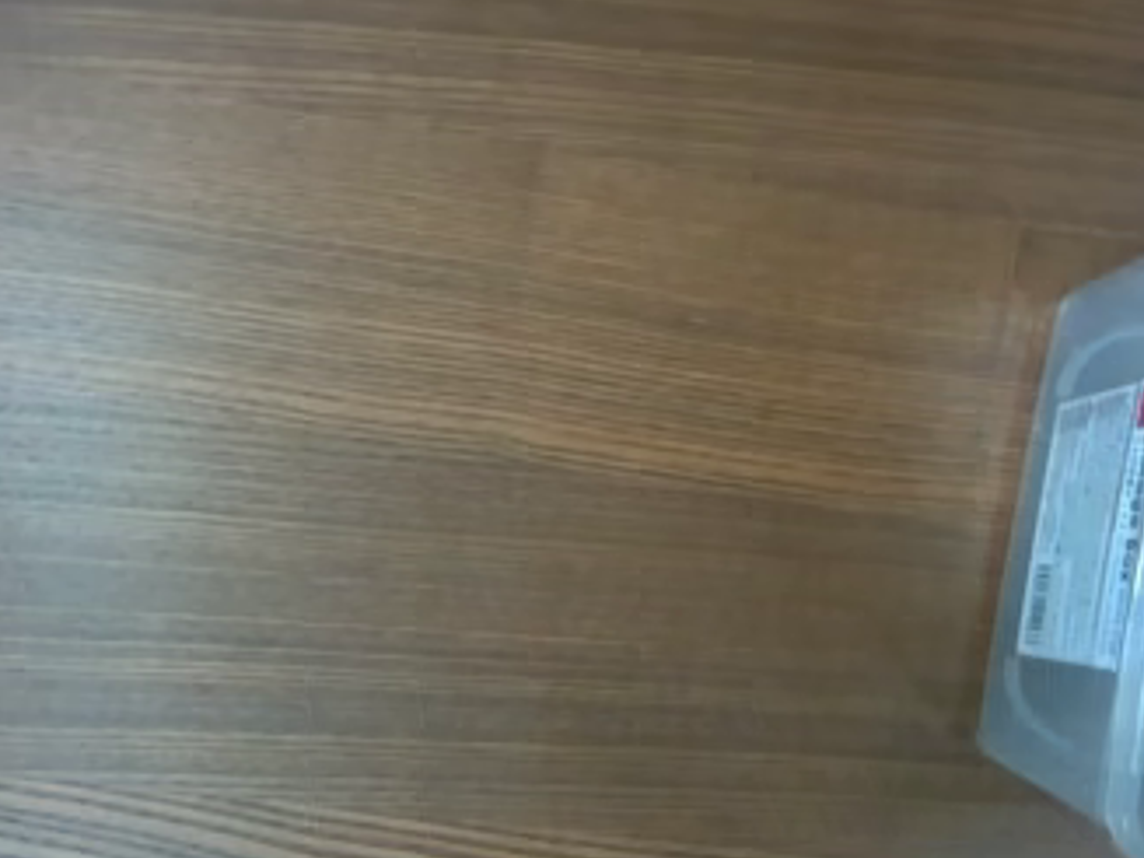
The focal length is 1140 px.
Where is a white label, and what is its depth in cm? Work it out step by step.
Pixel: (1107, 432)
Endpoints: (1066, 659), (1114, 390)
Apparent size = √((1114 − 1066)² + (659 − 390)²) = 273 px
True size ≈ 8.0 cm
Distance from the camera = focal length × true size ÷ apparent size = 1140 × 8.0 ÷ 273 = 33.4 cm
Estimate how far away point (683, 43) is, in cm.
36.6
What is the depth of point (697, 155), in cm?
36.8
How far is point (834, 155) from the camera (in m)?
0.372
